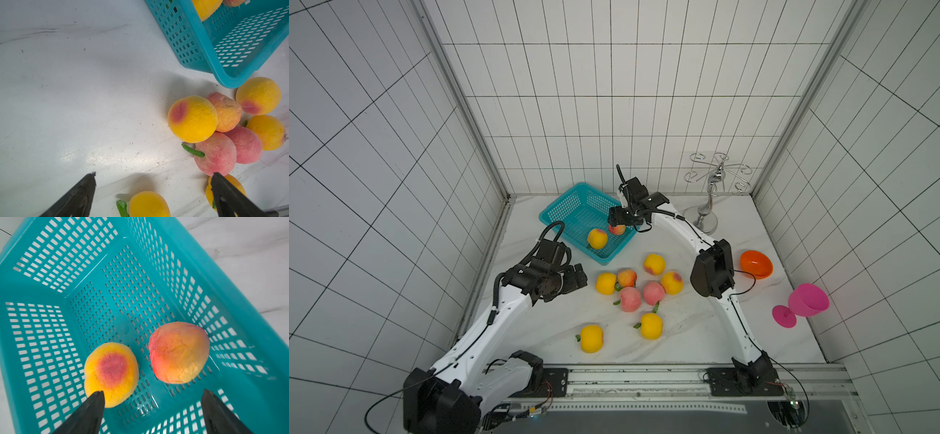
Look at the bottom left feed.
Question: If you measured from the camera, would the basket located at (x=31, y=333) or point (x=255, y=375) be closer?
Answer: point (x=255, y=375)

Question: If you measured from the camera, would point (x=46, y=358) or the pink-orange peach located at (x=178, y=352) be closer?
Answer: pink-orange peach located at (x=178, y=352)

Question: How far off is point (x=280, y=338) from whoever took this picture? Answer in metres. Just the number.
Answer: 0.076

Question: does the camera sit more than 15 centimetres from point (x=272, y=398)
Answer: no

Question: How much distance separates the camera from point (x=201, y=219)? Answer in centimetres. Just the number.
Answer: 19.9

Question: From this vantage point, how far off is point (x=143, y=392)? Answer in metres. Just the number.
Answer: 0.210

